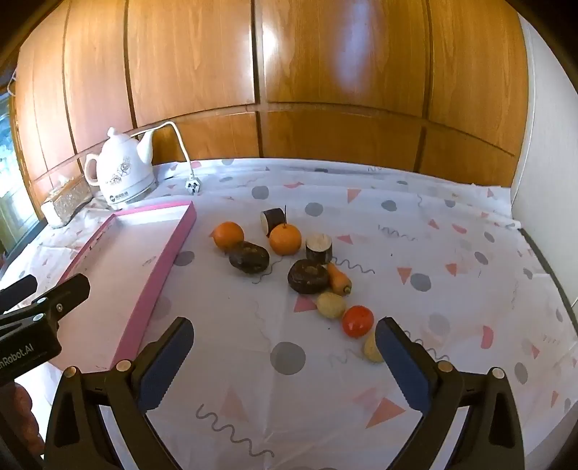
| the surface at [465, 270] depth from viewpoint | 0.243 metres |
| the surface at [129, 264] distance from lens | 0.261 metres |
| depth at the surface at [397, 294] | 0.225 metres |
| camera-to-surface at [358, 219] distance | 0.340 metres |
